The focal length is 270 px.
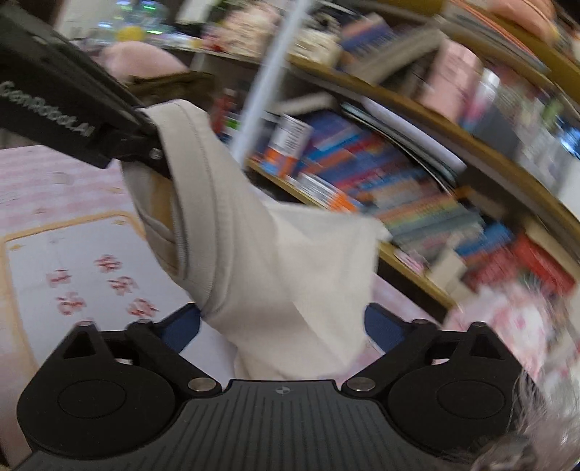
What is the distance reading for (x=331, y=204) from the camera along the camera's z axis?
1.895ft

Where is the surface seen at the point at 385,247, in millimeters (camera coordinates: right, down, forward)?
(222, 14, 540)

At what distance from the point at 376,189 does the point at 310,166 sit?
176 millimetres

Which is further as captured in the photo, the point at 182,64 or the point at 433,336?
the point at 182,64

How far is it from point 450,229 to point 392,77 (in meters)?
0.347

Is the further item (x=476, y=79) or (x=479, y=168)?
(x=479, y=168)

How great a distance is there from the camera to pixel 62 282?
0.207 metres

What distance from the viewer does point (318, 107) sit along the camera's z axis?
22.92 inches

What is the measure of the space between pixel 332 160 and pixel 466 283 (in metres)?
0.413

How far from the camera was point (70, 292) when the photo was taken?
0.204 metres

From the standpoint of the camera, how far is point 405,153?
51.6 centimetres

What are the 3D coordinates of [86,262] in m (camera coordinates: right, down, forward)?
(-0.215, 0.024, 0.243)

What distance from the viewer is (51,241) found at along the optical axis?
236 millimetres

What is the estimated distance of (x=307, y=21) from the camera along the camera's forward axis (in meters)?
0.505

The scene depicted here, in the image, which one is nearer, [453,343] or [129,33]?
[453,343]

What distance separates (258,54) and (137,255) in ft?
1.977

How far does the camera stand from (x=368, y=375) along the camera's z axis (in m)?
0.059

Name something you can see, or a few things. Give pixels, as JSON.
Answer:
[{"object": "sweatshirt", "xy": [260, 254]}]
